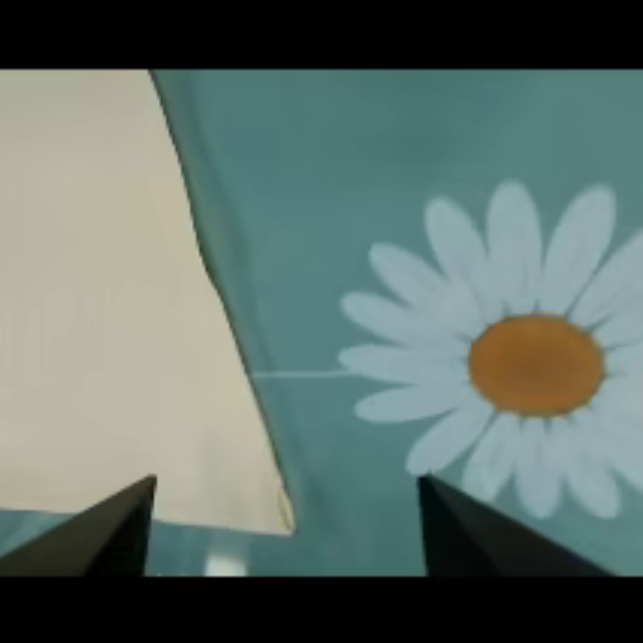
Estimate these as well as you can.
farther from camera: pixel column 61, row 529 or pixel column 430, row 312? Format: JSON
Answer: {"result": "pixel column 430, row 312"}
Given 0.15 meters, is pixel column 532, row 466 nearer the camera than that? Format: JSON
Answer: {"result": false}
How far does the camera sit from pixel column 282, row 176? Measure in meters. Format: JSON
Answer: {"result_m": 0.207}
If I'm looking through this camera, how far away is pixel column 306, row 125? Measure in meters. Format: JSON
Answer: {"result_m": 0.198}
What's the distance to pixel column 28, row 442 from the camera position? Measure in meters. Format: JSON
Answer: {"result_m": 0.299}
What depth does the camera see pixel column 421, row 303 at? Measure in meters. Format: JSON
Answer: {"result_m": 0.213}
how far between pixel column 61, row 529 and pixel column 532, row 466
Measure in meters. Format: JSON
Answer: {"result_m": 0.151}
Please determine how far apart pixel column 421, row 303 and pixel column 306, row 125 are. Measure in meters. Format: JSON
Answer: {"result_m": 0.062}
